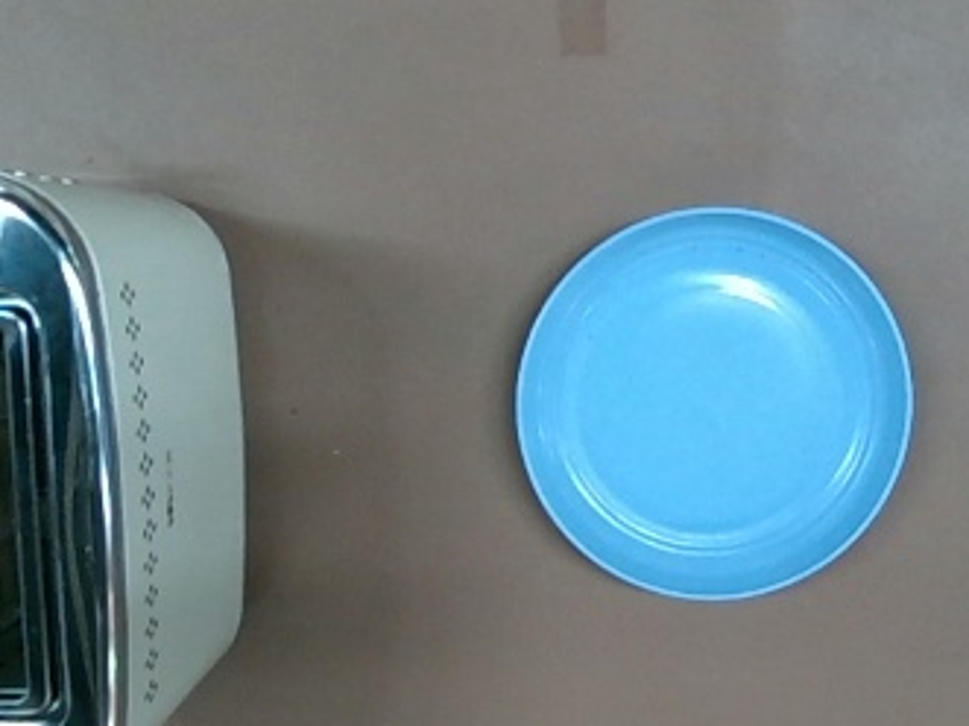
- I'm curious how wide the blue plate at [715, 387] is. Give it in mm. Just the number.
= 198
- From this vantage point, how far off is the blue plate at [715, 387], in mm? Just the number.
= 584
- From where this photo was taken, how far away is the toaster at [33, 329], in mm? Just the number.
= 398
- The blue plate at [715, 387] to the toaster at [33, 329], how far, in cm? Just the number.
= 32.0
